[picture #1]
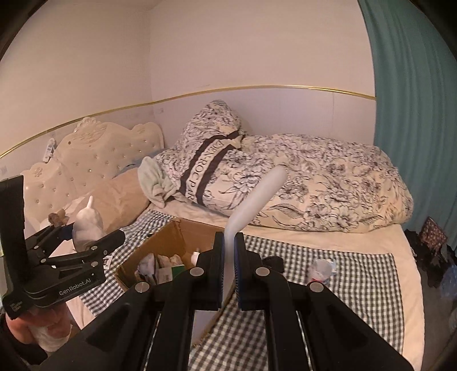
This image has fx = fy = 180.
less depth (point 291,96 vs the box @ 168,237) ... The box @ 168,237.
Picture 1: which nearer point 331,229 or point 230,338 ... Point 230,338.
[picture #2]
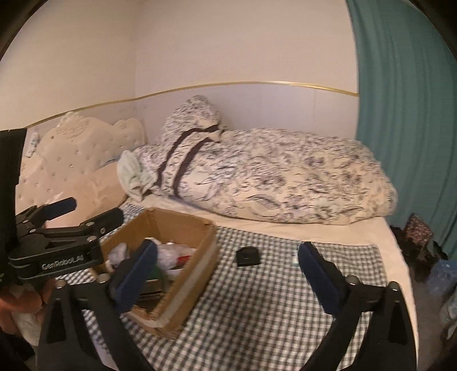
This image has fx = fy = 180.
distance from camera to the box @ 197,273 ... 13.3 in.
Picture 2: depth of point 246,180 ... 25.4 in.
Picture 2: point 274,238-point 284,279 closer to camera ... Point 284,279.
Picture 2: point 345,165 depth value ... 24.9 in.
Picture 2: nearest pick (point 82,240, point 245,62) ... Point 82,240.
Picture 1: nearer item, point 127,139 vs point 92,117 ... Point 92,117.
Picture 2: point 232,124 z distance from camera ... 51.6 in.
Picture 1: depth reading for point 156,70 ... 57.4 in.
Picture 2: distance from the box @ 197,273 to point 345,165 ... 27.5 in.
